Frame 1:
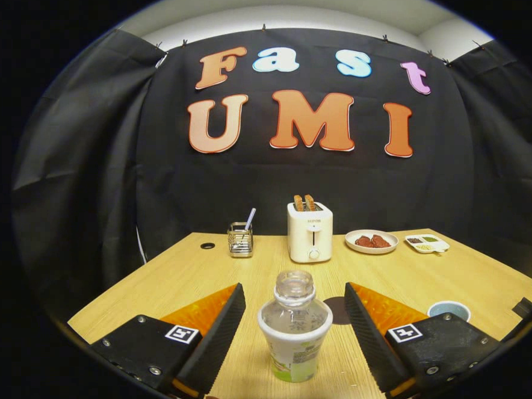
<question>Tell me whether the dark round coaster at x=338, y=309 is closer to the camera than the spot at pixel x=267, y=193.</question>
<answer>yes</answer>
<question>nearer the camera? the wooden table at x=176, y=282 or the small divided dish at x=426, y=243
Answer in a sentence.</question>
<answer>The wooden table sits closer.</answer>
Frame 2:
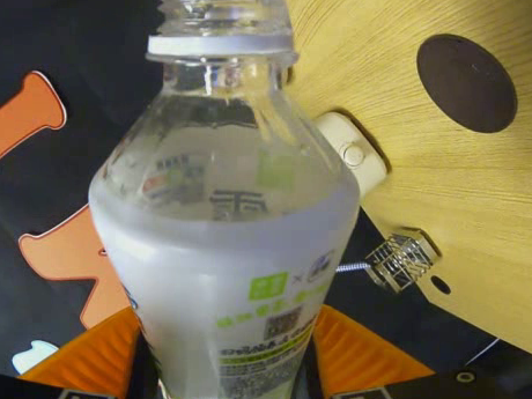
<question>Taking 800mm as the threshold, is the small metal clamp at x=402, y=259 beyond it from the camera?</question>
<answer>no</answer>
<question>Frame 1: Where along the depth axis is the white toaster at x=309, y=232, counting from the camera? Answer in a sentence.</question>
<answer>It's about 485mm away.</answer>
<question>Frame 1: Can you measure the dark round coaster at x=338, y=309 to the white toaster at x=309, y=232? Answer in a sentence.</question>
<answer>That's roughly 236mm.</answer>
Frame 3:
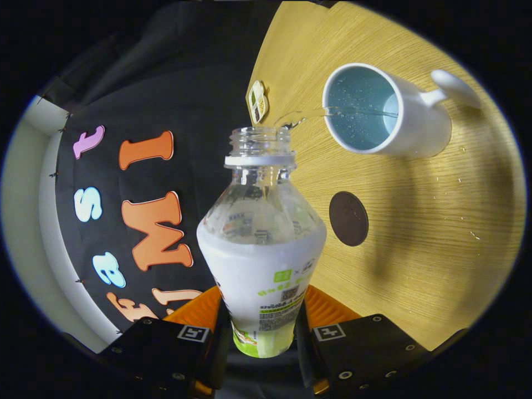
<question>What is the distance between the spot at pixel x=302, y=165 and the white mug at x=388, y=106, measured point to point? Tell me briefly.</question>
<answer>~254mm</answer>
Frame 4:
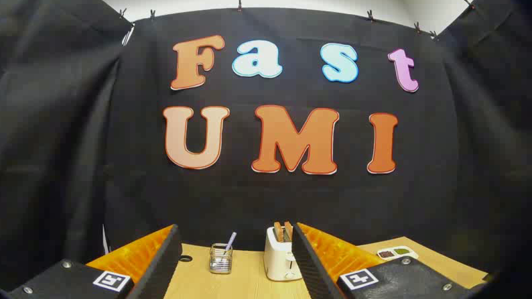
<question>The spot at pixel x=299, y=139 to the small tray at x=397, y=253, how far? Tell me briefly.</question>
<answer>Around 695mm.</answer>
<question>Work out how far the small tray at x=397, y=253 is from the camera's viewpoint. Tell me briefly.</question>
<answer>Approximately 672mm.</answer>
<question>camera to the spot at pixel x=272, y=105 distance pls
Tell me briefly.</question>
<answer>Somewhere near 876mm.</answer>
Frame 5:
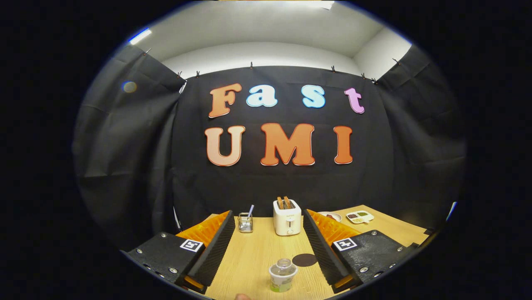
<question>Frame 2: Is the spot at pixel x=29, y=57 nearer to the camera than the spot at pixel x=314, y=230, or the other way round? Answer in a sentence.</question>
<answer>It looks like the spot at pixel x=314, y=230 is nearer.</answer>
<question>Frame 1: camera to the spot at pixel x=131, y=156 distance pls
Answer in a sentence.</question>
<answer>It's 787mm away.</answer>
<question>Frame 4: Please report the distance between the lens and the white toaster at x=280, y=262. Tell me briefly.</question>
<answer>About 544mm from the camera.</answer>
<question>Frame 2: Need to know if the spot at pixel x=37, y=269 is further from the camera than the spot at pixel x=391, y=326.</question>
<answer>no</answer>
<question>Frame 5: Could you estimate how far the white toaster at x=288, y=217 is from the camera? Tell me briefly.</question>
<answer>Maybe 523mm.</answer>
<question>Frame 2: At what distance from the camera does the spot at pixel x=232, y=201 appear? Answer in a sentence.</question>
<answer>That's 70mm.</answer>
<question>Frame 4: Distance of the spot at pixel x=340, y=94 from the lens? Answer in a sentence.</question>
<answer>I'd estimate 891mm.</answer>
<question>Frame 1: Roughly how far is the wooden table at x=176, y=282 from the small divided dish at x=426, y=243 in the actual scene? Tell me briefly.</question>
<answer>783mm or so.</answer>
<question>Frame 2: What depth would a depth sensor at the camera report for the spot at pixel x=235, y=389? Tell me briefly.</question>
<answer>103mm or so.</answer>
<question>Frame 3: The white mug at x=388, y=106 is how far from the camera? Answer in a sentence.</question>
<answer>The camera is 131mm from the white mug at x=388, y=106.</answer>
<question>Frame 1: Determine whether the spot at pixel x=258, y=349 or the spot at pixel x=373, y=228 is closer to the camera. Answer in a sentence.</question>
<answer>The spot at pixel x=258, y=349 is the nearer one.</answer>
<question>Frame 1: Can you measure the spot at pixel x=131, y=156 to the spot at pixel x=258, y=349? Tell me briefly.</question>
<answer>About 996mm apart.</answer>
